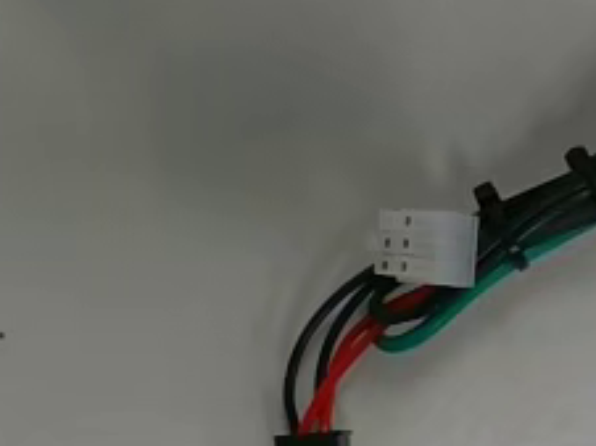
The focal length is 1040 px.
Say the depth of the small white connector near (412, 246). In centimeters, please. No need to be exact. Answer in JSON. -> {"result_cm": 19}
